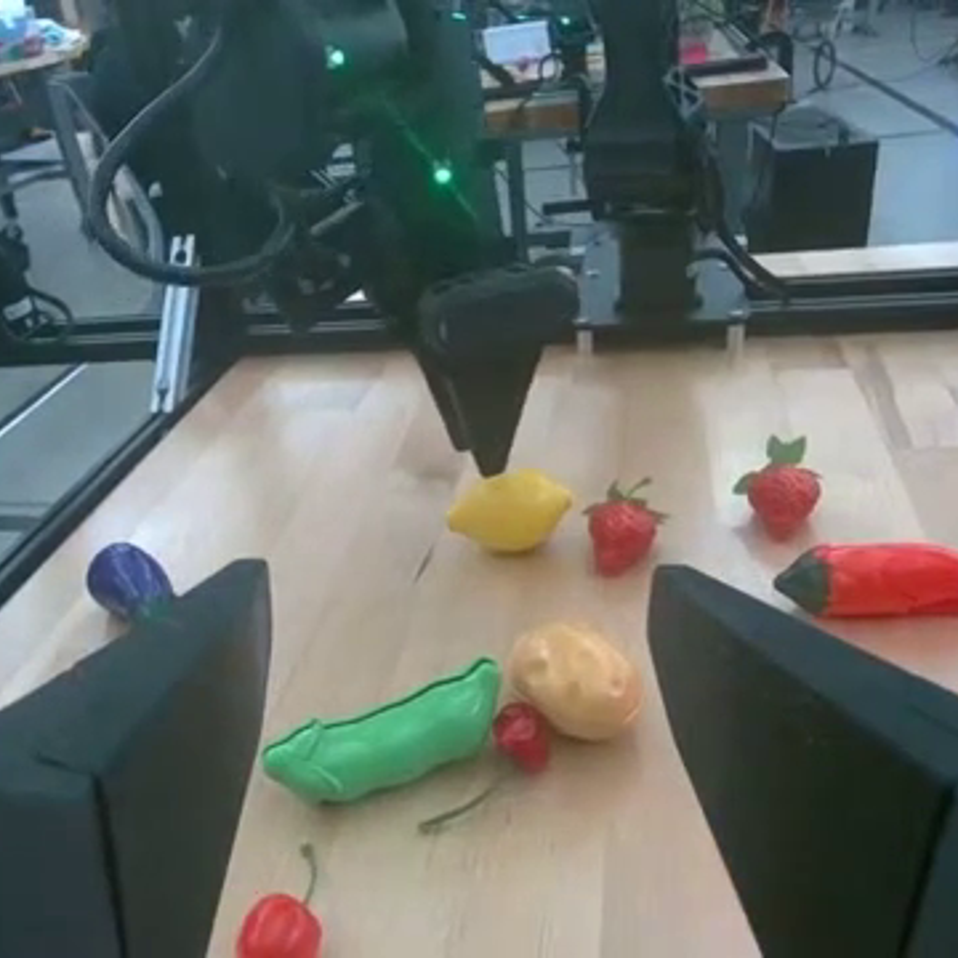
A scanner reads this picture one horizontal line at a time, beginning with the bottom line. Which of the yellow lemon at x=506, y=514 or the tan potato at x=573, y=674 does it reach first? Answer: the tan potato
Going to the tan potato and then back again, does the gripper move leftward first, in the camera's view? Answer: no
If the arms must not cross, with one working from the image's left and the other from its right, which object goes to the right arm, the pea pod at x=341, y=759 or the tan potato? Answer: the tan potato
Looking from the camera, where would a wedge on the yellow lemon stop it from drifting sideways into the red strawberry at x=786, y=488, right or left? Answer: right
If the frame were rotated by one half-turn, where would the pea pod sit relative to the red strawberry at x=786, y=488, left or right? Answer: right
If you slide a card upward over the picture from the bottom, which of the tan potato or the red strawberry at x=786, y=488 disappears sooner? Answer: the tan potato
